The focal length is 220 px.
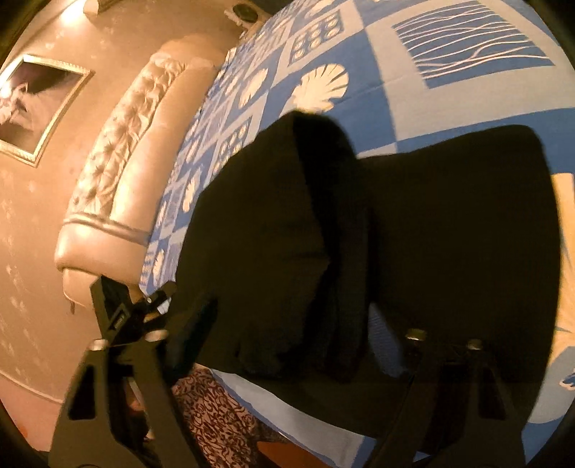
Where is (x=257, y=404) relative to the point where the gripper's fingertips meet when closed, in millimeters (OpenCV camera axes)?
(-33, 144, 53)

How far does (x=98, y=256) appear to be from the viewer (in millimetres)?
803

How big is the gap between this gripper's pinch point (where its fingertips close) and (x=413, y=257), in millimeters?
77

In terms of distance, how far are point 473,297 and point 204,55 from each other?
73.77 inches

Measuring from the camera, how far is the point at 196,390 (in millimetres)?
278

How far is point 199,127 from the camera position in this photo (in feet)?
2.985

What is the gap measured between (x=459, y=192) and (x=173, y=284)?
0.304 metres

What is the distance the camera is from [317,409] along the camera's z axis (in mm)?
119

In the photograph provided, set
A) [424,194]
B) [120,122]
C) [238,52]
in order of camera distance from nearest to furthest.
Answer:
[424,194] < [120,122] < [238,52]

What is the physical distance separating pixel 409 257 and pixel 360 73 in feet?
0.725

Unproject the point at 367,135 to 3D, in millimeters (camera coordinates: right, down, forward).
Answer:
(72, -88, 176)

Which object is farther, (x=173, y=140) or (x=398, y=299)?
(x=173, y=140)

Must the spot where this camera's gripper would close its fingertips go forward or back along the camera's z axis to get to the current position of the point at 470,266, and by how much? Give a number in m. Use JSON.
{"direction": "back", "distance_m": 0.042}

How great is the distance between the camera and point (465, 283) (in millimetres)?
87

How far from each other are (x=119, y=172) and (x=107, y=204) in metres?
0.189

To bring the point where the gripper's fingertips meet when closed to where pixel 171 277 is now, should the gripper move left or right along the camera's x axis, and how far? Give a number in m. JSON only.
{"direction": "left", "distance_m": 0.311}

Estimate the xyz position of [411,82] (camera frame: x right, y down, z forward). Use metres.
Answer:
(0.116, -0.141, 0.147)

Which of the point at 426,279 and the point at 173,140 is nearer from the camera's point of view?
the point at 426,279

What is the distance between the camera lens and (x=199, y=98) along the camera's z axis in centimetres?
116.2

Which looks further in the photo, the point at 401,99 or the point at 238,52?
the point at 238,52

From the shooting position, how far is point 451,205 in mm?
104

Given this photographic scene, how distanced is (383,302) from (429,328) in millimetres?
33

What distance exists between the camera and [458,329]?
8.1 centimetres

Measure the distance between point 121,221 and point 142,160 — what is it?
357 millimetres

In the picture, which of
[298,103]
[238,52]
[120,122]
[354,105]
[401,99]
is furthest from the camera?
[238,52]

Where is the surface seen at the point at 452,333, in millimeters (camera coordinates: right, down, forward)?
(85, 51, 82)

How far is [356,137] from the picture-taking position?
18.5 centimetres
